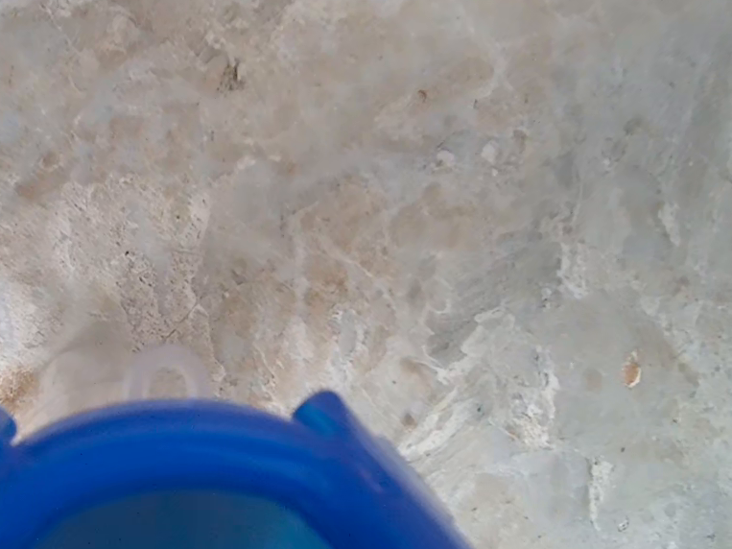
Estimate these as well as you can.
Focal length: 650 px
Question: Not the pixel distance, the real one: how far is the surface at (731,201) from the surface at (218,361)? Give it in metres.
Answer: 0.197 metres

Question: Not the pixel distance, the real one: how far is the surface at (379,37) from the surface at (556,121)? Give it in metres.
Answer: 0.069 metres

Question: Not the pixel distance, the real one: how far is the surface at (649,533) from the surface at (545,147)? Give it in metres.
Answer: 0.141 metres

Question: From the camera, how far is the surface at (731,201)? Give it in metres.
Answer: 0.292 metres

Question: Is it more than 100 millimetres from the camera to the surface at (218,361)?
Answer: yes

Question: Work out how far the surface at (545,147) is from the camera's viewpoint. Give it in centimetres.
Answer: 25.9 centimetres

